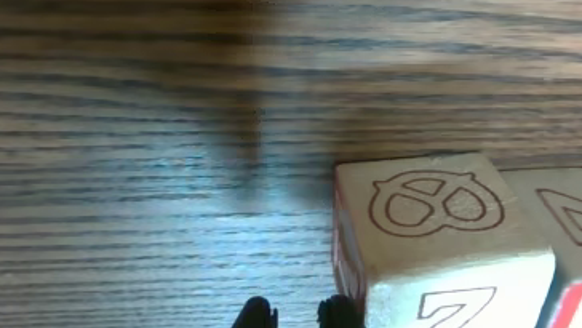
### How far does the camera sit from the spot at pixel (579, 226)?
9.5 cm

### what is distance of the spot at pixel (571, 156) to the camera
10.8 cm

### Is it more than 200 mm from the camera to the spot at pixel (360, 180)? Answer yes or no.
No

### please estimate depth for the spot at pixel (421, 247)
8.5 cm

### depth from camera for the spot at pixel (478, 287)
8.4 cm

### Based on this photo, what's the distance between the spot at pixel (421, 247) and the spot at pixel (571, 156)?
4.6 cm

